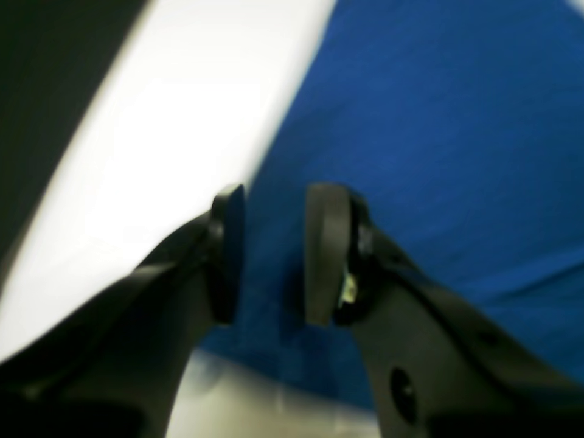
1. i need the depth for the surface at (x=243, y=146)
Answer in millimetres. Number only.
186
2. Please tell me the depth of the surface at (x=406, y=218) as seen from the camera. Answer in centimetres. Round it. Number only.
19
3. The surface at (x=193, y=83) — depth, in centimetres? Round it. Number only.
18
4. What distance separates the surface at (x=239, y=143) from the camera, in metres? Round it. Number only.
0.19
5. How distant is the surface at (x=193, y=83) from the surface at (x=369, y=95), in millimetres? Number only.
101
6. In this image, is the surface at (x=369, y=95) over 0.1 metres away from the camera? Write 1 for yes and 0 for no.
1
